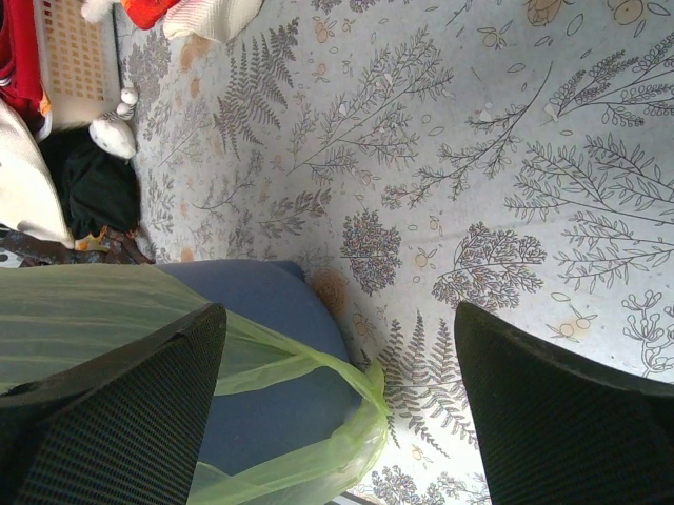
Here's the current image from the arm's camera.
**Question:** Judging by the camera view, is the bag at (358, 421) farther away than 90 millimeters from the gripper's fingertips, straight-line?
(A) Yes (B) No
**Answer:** A

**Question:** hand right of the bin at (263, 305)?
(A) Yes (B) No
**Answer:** A

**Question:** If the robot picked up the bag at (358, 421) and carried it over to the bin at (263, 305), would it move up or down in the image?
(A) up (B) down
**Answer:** A

